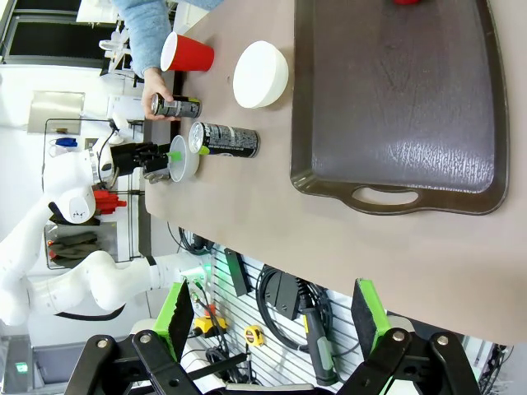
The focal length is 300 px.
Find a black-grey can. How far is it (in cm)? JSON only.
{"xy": [209, 139], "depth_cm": 45.3}
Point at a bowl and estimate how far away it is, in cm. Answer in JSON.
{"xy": [260, 78], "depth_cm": 42.9}
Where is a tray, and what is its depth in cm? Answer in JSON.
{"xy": [399, 98], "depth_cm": 30.6}
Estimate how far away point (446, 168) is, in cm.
27.0
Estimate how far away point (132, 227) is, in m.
3.708
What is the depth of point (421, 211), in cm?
29.9
